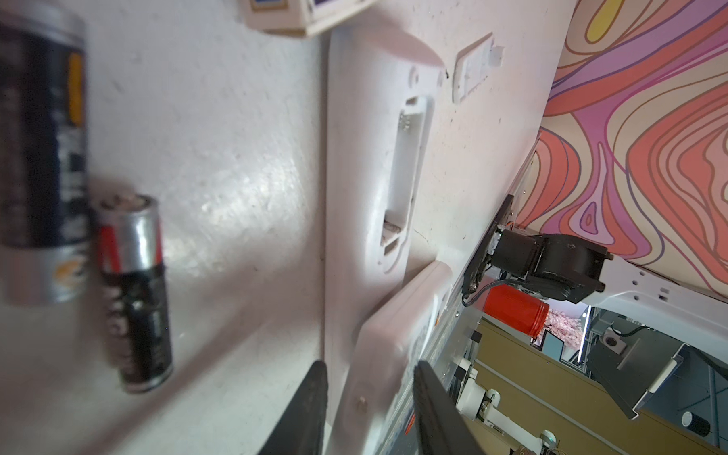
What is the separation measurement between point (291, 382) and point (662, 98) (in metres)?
0.683

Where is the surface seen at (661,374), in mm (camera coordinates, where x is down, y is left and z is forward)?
(292, -634, 559)

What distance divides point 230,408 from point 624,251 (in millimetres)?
857

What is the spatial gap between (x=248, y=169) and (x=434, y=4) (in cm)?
10.7

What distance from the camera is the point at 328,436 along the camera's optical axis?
0.164 metres

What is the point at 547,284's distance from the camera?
0.376 metres

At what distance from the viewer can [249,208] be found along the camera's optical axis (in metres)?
0.079

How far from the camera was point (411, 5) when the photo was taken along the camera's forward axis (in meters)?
0.105

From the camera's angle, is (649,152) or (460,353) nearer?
(649,152)

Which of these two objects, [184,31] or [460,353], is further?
[460,353]

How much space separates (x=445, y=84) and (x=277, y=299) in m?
0.137

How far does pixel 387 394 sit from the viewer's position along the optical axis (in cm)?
9.7

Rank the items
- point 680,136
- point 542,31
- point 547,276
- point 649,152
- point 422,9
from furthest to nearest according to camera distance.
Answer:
point 649,152 → point 680,136 → point 547,276 → point 542,31 → point 422,9

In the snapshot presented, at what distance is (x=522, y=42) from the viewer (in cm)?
24.4

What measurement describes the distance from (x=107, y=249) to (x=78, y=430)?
0.150 ft

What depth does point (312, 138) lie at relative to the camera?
89 mm

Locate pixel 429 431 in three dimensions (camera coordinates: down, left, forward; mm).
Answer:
(53, -18, 75)

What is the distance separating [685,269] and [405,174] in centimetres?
83.3

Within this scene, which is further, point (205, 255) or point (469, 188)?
point (469, 188)

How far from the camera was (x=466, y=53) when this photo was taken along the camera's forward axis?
6.26 inches

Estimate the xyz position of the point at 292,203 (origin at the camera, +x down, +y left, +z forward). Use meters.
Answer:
(-0.008, 0.024, 0.092)

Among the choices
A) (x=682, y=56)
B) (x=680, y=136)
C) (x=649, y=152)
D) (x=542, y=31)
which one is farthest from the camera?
(x=649, y=152)

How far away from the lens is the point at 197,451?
0.095 metres
